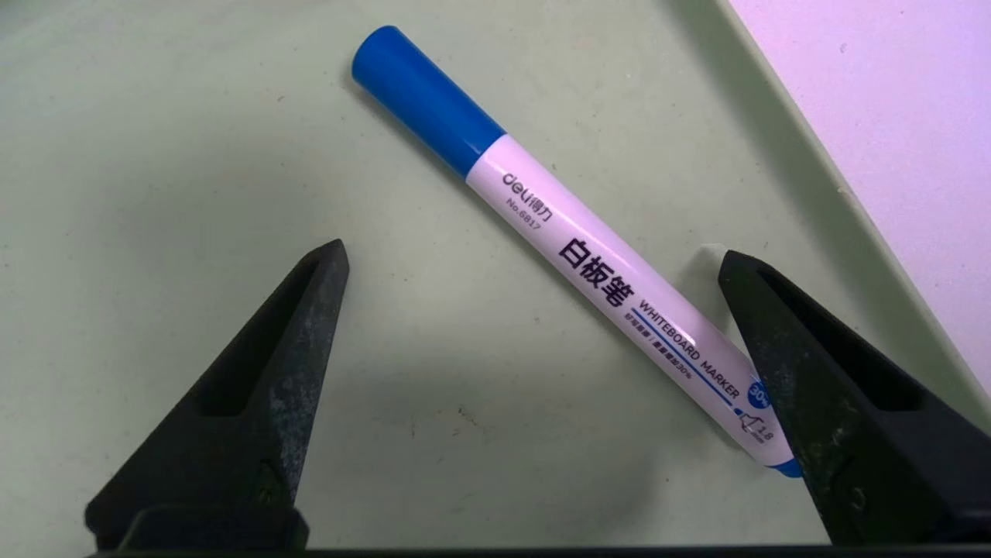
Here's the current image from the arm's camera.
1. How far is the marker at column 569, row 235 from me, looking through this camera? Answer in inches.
Estimated at 4.5 in.
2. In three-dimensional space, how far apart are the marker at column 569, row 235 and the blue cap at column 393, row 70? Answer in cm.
Best guess: 5.5 cm.
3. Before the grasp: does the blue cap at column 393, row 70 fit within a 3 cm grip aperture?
yes
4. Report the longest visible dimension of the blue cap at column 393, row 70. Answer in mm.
close to 37 mm
